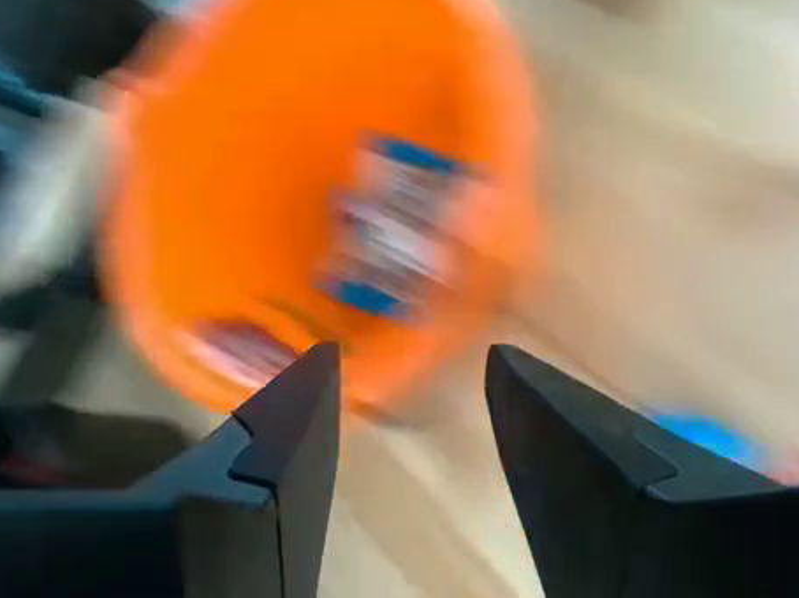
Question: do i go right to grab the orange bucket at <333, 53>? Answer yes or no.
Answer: No

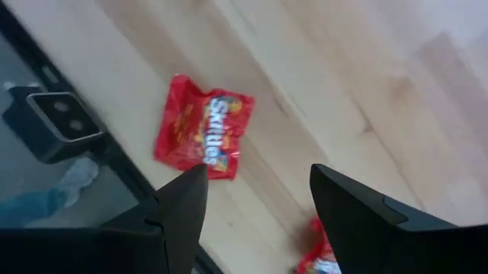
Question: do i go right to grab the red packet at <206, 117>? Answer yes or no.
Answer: No

